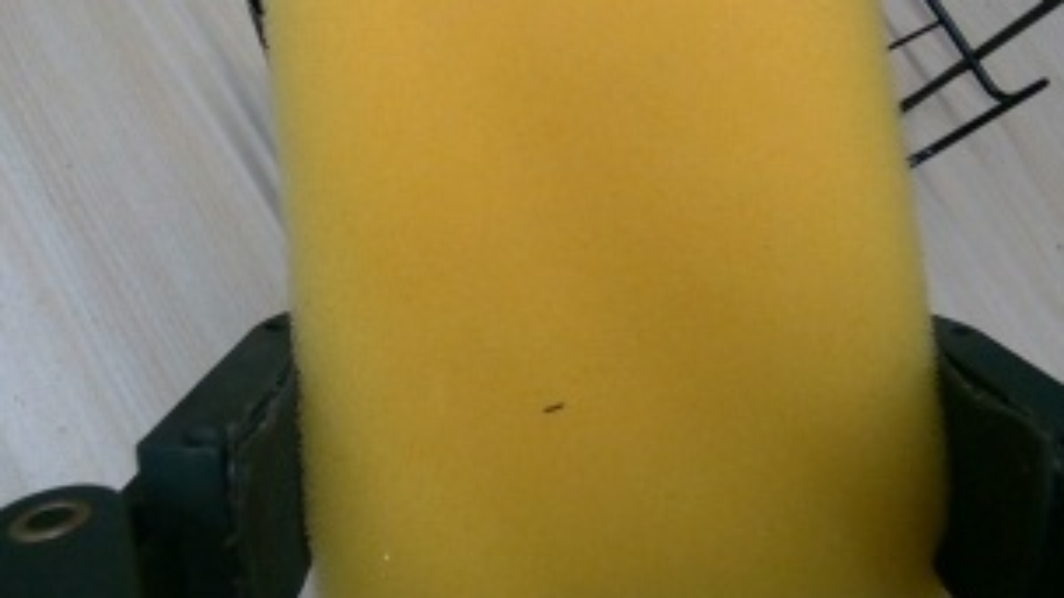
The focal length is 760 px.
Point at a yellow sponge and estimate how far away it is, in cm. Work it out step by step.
Pixel: (617, 358)
Opposite edges: (294, 291), (914, 238)
Apparent size = √((914 - 294)² + (291 - 238)²) = 622 px
Real size ≈ 6.8 cm
Depth = focal length · real size / apparent size = 760 · 6.8 / 622 = 8.3 cm
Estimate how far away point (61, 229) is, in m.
0.213
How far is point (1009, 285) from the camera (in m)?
0.264
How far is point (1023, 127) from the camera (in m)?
0.283
